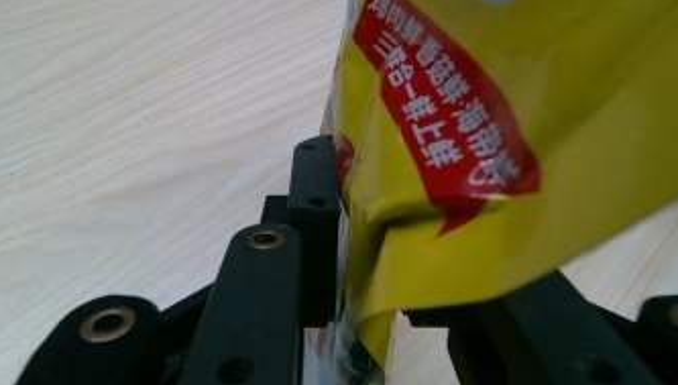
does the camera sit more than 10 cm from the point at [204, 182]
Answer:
Yes.
